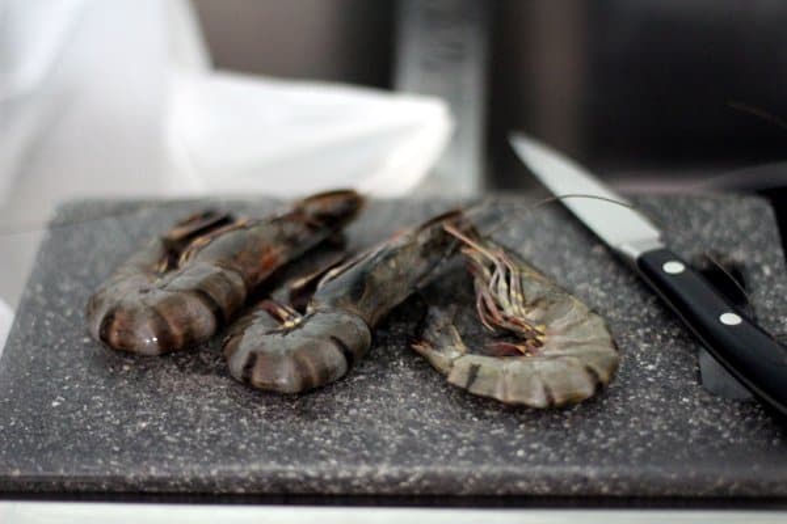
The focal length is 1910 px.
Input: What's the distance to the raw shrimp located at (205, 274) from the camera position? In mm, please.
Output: about 690 millimeters
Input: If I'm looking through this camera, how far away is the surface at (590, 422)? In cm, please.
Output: about 64.9 centimeters
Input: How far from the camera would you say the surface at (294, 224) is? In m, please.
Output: about 0.732 meters
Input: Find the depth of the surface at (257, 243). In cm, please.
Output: about 71.7 centimeters
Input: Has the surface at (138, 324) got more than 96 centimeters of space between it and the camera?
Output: no
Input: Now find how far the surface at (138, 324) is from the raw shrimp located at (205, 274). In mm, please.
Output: about 32 millimeters
